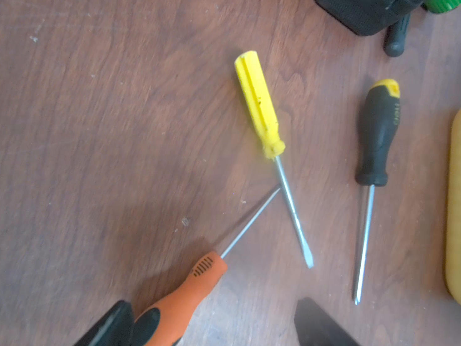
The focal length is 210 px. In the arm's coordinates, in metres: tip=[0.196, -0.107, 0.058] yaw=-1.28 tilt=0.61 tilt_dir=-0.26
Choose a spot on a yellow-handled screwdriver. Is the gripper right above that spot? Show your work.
Yellow-handled screwdriver: at (260, 102)
Where the gripper would land: (196, 275)
Gap right in the picture ≈ 0.044 m
Gap up in the picture ≈ 0.106 m
Picture right, in the arm's axes = (cos(yaw), sin(yaw)) = (cos(-1.28), sin(-1.28)) = (0.287, -0.958)
Picture up, in the arm's axes = (-sin(yaw), cos(yaw)) = (0.958, 0.287)
Move = gap right × picture right + gap up × picture up = 0.044 × (0.287, -0.958) + 0.106 × (0.958, 0.287) = (0.114, -0.012) m
Goal = tip + move = (0.196, -0.107) + (0.114, -0.012) = (0.310, -0.119) m
Distance to move = √(0.114² + (-0.012)²) = 0.115 m
Lined up (within 0.02 m)? 0.115 ≥ 0.02, so no
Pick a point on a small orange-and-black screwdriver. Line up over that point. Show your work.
Small orange-and-black screwdriver: at (180, 304)
Where the gripper would land: (196, 275)
Gap right in the picture ≈ -0.010 m
Gap up in the picture ≈ -0.014 m
Picture right, in the arm's axes = (cos(yaw), sin(yaw)) = (cos(-1.28), sin(-1.28)) = (0.287, -0.958)
Picture up, in the arm's axes = (-sin(yaw), cos(yaw)) = (0.958, 0.287)
Move = gap right × picture right + gap up × picture up = -0.010 × (0.287, -0.958) + (-0.014) × (0.958, 0.287) = (-0.016, 0.006) m
Goal = tip + move = (0.196, -0.107) + (-0.016, 0.006) = (0.180, -0.101) m
Distance to move = √((-0.016)² + 0.006²) = 0.017 m
Lined up already (within 0.02 m)? 0.017 < 0.02, so yes
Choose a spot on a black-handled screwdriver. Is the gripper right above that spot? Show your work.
Black-handled screwdriver: at (377, 134)
Where the gripper would land: (196, 275)
Gap right in the picture ≈ 0.160 m
Gap up in the picture ≈ 0.095 m
Picture right, in the arm's axes = (cos(yaw), sin(yaw)) = (cos(-1.28), sin(-1.28)) = (0.287, -0.958)
Picture up, in the arm's axes = (-sin(yaw), cos(yaw)) = (0.958, 0.287)
Move = gap right × picture right + gap up × picture up = 0.160 × (0.287, -0.958) + 0.095 × (0.958, 0.287) = (0.137, -0.126) m
Goal = tip + move = (0.196, -0.107) + (0.137, -0.126) = (0.333, -0.233) m
Distance to move = √(0.137² + (-0.126)²) = 0.186 m
Lined up (within 0.02 m)? 0.186 ≥ 0.02, so no
